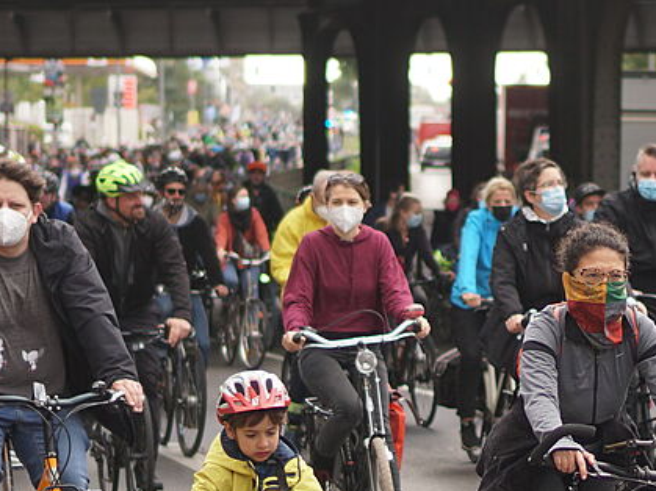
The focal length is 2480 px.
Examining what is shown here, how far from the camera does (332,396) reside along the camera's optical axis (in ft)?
33.5

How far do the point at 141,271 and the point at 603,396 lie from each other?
20.0ft

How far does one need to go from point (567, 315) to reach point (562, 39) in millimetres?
25879

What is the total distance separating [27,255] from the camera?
799 cm

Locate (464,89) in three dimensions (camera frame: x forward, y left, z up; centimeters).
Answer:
(4173, -229, 263)

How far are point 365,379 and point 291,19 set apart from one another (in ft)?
152

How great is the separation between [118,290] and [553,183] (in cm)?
224

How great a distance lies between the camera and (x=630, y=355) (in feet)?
22.4

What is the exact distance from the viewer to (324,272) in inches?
424

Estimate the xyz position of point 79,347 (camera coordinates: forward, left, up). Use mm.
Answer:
(8003, 784, -325)

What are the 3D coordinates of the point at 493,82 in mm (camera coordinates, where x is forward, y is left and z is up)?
(40926, -2735, 2708)

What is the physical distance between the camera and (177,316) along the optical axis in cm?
1268

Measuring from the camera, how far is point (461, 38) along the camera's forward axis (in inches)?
1610

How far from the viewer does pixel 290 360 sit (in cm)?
1104

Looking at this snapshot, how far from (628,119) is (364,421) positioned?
3751cm

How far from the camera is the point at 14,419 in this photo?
7.74m

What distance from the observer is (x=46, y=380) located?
7956 mm
